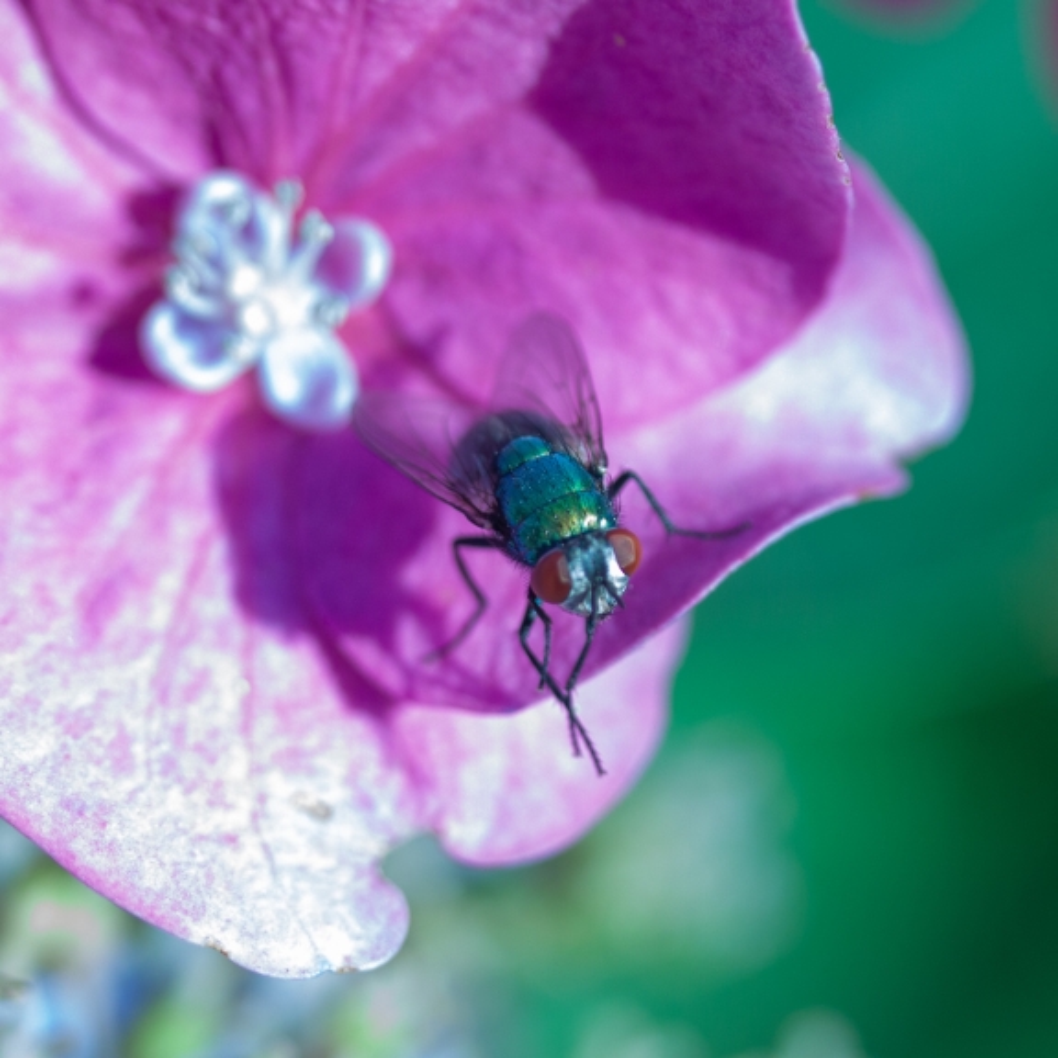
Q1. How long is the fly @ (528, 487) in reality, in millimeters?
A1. 12 millimeters

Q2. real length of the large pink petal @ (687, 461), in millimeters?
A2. 21 millimeters

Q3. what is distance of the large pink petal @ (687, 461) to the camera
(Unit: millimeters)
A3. 68 millimeters

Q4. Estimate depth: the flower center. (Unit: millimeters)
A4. 70 millimeters

